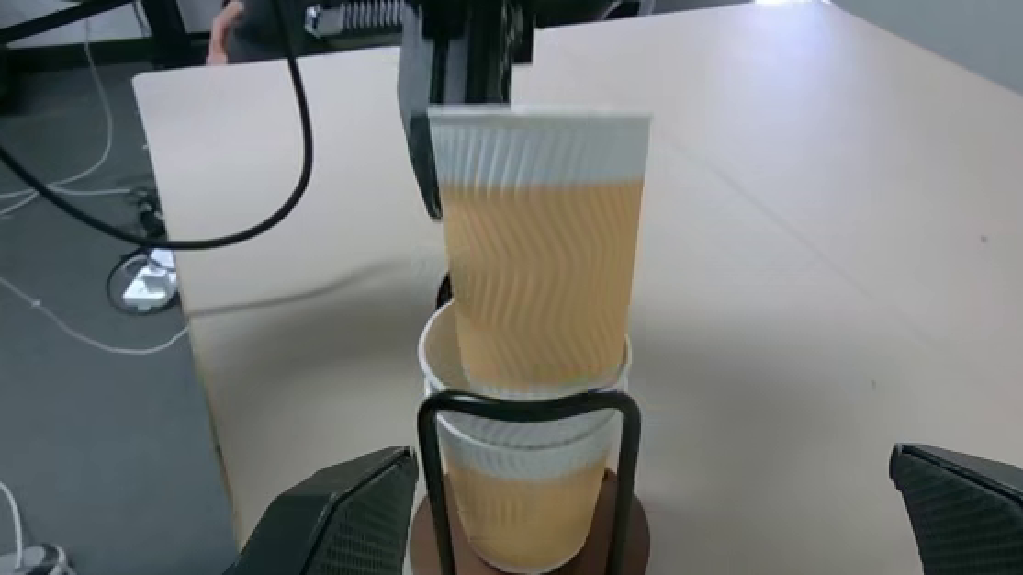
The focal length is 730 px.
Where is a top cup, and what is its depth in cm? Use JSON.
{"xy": [540, 186], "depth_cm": 18.0}
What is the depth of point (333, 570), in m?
0.07
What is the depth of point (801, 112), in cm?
60.7
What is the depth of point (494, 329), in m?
0.21
